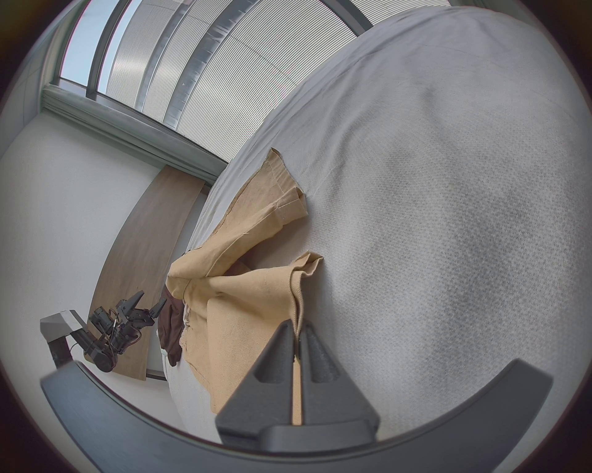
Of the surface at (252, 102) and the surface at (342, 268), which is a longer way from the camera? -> The surface at (252, 102), it's more distant.
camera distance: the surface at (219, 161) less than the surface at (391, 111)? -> No
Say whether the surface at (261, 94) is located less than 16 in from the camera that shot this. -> No
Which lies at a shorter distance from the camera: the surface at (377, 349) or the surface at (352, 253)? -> The surface at (377, 349), it seems.
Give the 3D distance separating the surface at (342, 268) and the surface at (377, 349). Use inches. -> roughly 2 in
